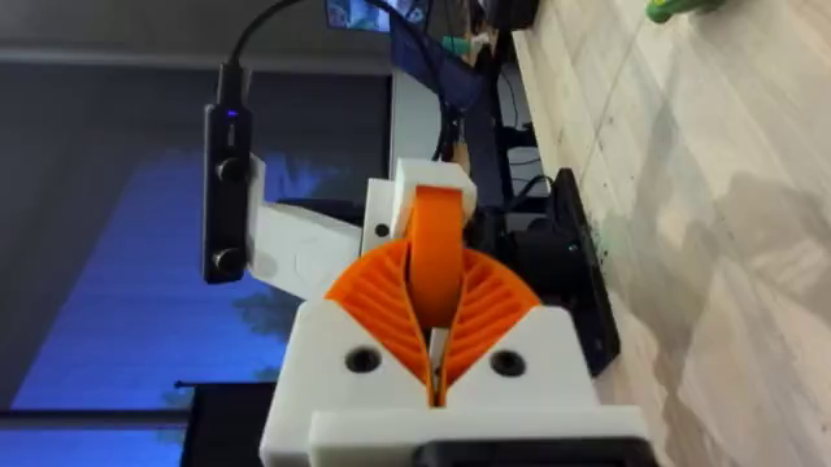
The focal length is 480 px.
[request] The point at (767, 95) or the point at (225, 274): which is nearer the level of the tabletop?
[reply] The point at (767, 95).
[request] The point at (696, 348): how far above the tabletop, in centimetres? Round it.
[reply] 0 cm.
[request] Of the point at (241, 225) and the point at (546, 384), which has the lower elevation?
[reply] The point at (546, 384).
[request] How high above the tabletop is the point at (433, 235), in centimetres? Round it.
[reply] 17 cm.
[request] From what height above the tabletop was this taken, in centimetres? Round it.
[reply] 18 cm.
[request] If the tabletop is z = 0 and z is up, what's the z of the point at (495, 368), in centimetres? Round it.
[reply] 16 cm.
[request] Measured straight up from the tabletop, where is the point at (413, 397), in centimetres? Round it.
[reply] 18 cm.
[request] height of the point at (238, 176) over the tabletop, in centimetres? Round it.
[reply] 28 cm.
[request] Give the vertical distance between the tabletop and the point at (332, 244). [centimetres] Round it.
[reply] 22 cm.
